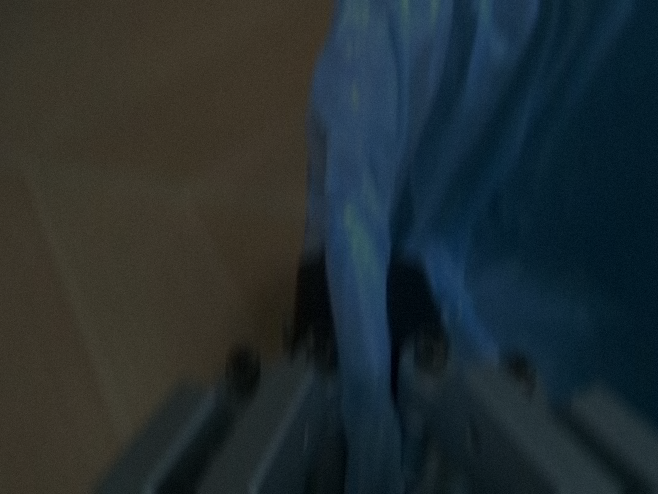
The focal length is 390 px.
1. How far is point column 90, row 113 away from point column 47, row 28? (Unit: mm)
137
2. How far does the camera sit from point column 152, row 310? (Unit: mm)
369
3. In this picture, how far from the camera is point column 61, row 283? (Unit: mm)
373
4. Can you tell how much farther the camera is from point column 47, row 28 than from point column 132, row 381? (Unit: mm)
149
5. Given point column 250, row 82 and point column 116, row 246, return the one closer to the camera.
point column 116, row 246
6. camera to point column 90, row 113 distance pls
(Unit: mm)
448
